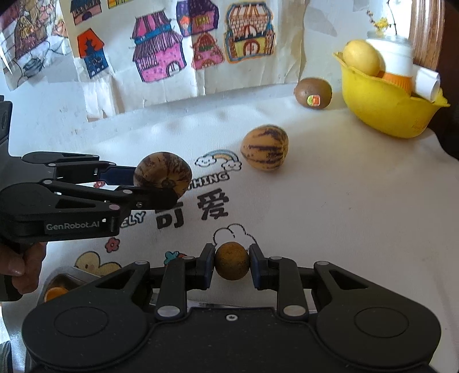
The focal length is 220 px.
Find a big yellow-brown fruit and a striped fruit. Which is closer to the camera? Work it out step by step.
Big yellow-brown fruit: at (161, 169), depth ≈ 17.0 cm
Striped fruit: at (265, 145), depth ≈ 21.1 cm
Compare the depths: 17.0 < 21.1
Closer to the camera: big yellow-brown fruit
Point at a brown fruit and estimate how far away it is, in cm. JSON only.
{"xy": [231, 257], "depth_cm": 12.6}
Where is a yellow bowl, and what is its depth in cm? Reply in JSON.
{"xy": [380, 102], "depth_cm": 22.7}
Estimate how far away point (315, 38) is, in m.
0.28
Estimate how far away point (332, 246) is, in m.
0.18
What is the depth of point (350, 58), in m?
0.21
